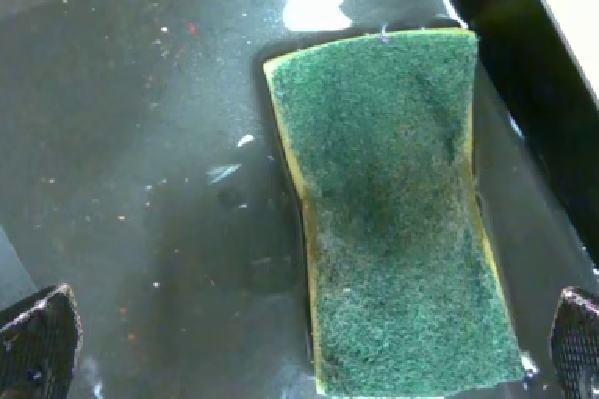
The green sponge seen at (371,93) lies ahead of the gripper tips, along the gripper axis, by 45 mm.
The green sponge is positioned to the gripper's right.
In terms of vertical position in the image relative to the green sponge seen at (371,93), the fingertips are further down.
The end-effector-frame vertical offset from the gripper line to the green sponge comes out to 27 mm up.
